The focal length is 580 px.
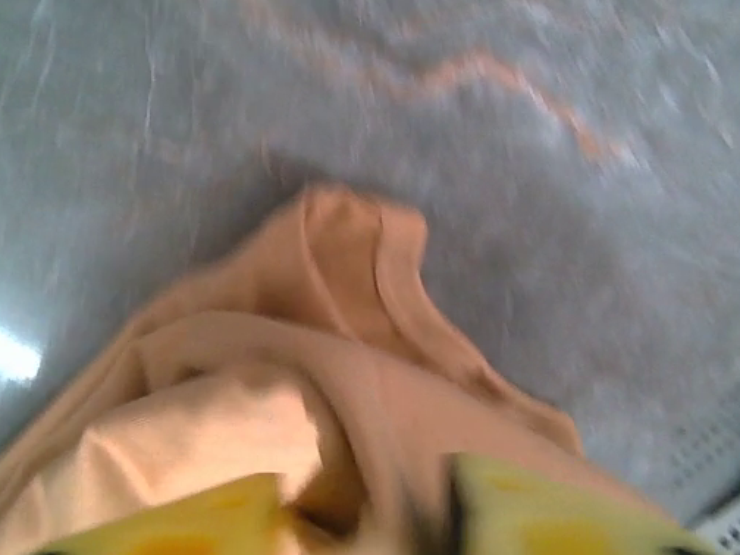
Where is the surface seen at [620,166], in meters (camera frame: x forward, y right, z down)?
(0.192, 0.083, -0.037)

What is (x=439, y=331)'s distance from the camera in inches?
7.21

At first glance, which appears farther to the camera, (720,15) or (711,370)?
(711,370)

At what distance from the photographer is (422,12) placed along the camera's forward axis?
0.436 ft

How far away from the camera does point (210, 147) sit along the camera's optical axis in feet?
0.418

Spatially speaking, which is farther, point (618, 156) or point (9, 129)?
point (618, 156)

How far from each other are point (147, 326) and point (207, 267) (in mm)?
21

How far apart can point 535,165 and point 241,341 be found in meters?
0.101

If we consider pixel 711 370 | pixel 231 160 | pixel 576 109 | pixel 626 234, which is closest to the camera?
pixel 231 160

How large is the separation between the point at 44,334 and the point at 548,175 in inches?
5.77

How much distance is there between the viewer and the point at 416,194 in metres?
0.161

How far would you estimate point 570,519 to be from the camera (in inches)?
2.76

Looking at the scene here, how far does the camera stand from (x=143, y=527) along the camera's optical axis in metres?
0.069

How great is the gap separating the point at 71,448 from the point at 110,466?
0.049 ft

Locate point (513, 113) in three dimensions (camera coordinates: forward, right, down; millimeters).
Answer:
(161, 40, -45)

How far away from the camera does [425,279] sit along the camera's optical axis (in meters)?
0.180

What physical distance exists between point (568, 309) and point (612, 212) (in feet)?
0.134

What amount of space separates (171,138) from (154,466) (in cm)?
7.3

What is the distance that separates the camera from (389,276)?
0.534 ft

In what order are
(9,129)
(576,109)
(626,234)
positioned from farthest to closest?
1. (626,234)
2. (576,109)
3. (9,129)

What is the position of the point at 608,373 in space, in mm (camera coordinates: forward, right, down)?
(265, 109, 44)

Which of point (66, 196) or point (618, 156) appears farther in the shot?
point (618, 156)

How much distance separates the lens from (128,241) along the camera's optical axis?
0.131 metres
